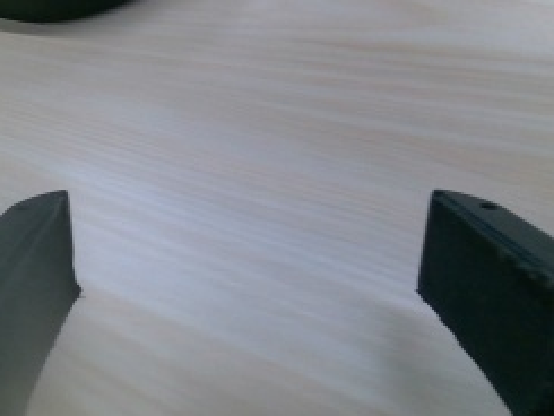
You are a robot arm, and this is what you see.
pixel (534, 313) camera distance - 75 mm
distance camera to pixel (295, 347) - 136 mm
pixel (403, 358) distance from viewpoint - 133 mm
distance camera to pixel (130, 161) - 162 mm
